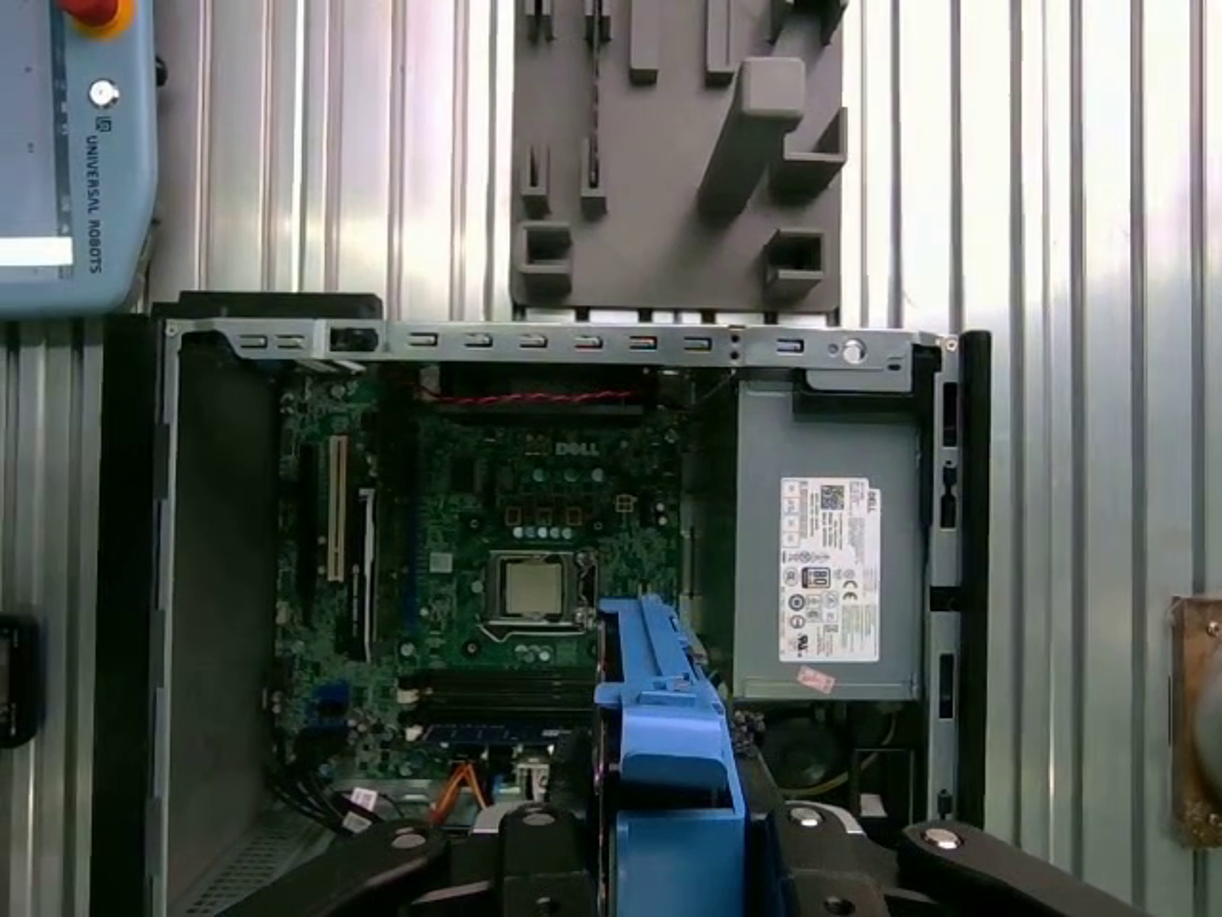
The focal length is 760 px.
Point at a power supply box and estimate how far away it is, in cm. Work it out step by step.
Location: (833, 562)
Opposite edges: (827, 342), (827, 696)
Apparent size = 696 − 342 = 354 px
Real size ≈ 14.7 cm
Distance = focal length × real size ÷ apparent size = 760 × 14.7 ÷ 354 = 31.6 cm
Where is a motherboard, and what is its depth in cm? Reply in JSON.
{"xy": [516, 478], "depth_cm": 45.5}
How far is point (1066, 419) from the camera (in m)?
0.479
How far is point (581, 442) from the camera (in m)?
0.457
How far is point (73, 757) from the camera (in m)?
0.466
